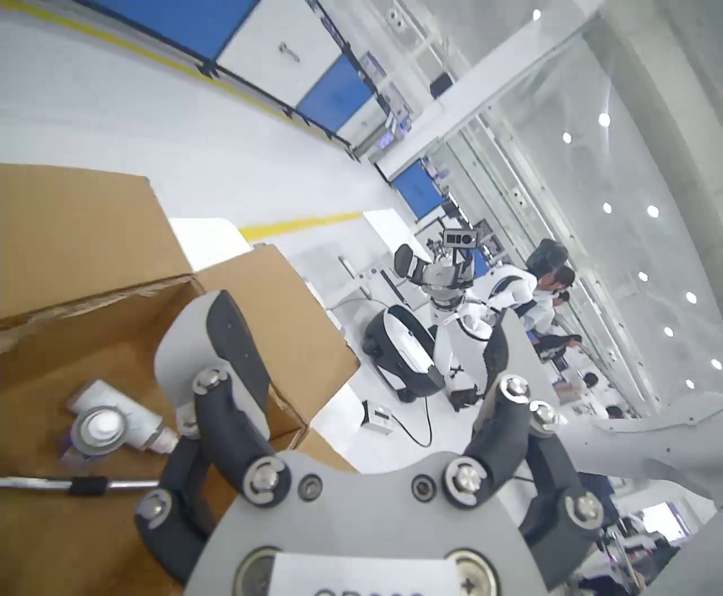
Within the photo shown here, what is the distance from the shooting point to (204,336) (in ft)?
0.267

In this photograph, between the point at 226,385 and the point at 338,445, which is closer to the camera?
the point at 226,385

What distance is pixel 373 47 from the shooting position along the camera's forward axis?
4.374 m

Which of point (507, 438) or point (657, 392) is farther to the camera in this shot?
point (657, 392)

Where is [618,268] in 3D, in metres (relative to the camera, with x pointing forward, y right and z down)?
(4.980, 4.851, -0.571)

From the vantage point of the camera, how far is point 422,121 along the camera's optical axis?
4.560 m

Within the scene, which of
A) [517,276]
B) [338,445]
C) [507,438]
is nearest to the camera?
[507,438]

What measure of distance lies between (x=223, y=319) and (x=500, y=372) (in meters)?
0.100

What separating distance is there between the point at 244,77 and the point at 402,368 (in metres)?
2.885

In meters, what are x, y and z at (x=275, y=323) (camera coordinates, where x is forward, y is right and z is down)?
(0.349, -0.120, 0.033)

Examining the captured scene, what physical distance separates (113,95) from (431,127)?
443.3cm

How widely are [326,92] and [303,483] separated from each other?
3963 millimetres

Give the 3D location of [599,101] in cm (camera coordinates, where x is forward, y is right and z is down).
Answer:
(380.0, 355.3, -302.6)

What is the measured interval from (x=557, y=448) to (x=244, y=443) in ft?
0.287

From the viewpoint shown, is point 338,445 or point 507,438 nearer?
point 507,438

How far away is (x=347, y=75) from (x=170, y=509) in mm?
3970

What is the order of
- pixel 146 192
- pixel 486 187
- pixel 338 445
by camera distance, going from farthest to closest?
pixel 486 187
pixel 338 445
pixel 146 192

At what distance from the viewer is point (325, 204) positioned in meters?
2.807

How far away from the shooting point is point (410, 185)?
18.114 feet

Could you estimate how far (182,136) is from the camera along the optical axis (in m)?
1.591

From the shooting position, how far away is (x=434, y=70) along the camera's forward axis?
4.590m

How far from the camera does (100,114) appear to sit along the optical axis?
3.927 ft

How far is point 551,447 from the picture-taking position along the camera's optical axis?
0.076 metres
